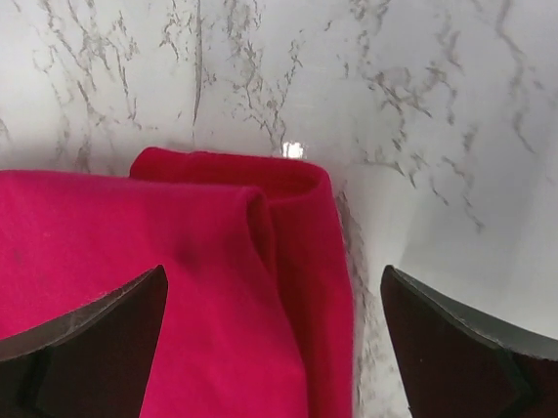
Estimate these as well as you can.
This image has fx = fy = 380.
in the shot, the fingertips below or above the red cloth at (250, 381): above
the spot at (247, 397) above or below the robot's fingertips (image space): below
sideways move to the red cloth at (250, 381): 1 cm to the left
